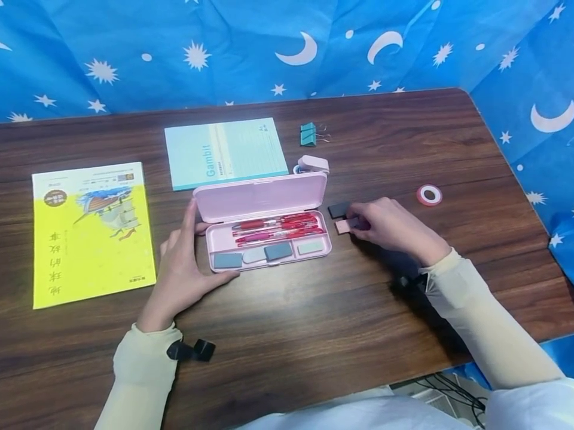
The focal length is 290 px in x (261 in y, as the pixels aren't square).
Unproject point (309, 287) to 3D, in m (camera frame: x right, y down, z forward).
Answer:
(0.038, 0.135, 0.477)

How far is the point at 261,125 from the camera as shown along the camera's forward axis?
573mm

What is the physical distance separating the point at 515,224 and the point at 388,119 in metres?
0.341

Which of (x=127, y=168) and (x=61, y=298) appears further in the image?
(x=127, y=168)

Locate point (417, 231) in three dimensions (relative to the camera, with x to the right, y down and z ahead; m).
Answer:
(0.184, 0.027, 0.403)

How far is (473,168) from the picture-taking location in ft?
1.943

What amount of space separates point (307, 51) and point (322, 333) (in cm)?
52.0

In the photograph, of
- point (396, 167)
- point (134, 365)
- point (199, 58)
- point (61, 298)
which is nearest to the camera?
point (134, 365)

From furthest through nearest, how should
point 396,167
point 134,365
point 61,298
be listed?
point 396,167 → point 61,298 → point 134,365

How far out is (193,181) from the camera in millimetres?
514

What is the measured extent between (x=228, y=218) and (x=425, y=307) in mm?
368

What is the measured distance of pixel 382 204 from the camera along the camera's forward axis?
1.422 ft

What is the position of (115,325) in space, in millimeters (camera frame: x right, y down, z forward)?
(-252, 180, 423)

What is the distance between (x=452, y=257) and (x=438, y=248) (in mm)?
22

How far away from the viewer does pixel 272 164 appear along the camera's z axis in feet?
1.790

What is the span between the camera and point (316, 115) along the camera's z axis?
2.000 ft

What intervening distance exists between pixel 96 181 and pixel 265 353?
422mm

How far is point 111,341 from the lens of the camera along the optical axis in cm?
41.4

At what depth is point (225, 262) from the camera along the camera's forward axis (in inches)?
18.44

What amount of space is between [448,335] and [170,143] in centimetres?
60.9

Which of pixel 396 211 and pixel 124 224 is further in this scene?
pixel 124 224

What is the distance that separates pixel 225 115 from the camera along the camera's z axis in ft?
1.919

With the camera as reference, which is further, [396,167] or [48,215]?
[396,167]
